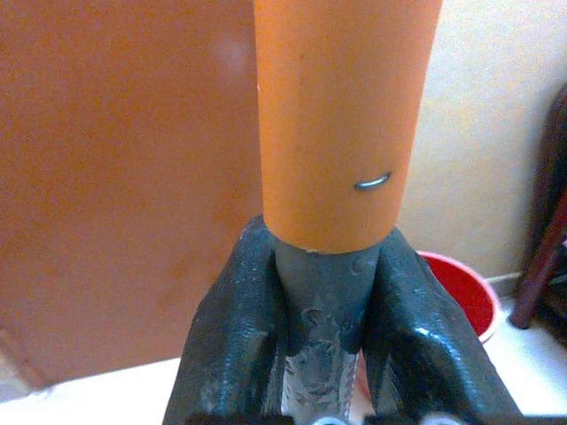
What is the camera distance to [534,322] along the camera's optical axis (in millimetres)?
950

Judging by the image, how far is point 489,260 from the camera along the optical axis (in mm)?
971

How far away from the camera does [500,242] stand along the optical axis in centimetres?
93.8

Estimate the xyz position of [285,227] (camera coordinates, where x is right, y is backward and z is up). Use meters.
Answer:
(0.000, -0.061, -0.002)

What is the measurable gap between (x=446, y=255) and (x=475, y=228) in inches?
3.79

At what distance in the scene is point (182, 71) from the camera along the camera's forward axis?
1.882 feet

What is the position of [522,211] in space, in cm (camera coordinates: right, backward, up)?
(57.7, -89.0, 0.7)

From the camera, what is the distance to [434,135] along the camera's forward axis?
2.384 ft

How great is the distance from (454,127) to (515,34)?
0.183 metres

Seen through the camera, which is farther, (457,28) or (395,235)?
(457,28)

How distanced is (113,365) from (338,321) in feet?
3.296

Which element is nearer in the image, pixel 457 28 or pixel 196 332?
pixel 196 332

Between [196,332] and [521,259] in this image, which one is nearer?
[196,332]

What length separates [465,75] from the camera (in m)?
0.666

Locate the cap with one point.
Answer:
(345,114)

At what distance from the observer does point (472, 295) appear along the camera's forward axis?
0.759 metres

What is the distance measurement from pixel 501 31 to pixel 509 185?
36.1 cm

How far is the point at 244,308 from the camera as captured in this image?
0.208 ft
